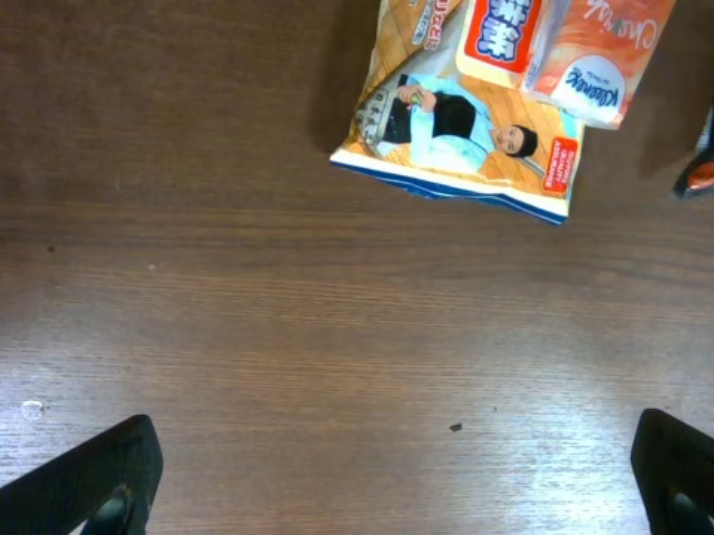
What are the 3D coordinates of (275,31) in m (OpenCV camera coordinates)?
(-0.041, -0.122, 0.253)

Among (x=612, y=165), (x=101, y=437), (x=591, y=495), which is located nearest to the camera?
(x=101, y=437)

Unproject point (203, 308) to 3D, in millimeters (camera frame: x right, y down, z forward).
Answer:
(-87, 23, 283)

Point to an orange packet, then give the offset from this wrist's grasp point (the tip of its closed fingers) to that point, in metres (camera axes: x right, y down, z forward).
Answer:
[594, 60], offset (0.104, -0.132, 0.123)

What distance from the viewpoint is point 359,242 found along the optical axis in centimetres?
27.9

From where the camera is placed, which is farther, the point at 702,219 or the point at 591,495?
the point at 591,495

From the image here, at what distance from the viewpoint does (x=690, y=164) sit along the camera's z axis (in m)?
0.277

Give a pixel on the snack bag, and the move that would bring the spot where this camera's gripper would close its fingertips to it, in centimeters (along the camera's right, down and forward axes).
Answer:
[473,134], offset (4.8, -9.8, 13.2)

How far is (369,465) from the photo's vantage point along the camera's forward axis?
31.0cm

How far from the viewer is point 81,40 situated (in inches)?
9.89

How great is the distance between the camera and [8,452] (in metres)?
0.296

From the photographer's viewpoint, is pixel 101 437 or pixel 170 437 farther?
pixel 170 437

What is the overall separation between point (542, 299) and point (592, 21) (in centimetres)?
15.5

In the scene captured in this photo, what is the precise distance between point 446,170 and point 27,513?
0.663ft

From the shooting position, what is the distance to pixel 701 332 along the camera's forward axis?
0.990ft

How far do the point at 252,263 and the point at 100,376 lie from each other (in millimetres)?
110

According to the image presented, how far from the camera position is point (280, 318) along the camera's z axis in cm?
28.6

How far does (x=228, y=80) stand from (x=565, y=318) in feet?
0.788

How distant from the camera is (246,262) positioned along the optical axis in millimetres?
278
